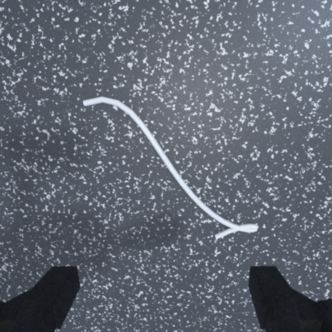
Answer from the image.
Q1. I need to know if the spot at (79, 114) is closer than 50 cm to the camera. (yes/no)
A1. yes

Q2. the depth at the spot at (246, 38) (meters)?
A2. 0.184 m

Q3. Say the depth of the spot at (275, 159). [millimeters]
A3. 205 mm

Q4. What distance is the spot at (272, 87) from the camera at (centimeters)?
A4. 19.0 cm

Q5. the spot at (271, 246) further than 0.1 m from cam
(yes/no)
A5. yes

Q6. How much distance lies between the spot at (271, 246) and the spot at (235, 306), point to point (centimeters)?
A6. 6.9 cm

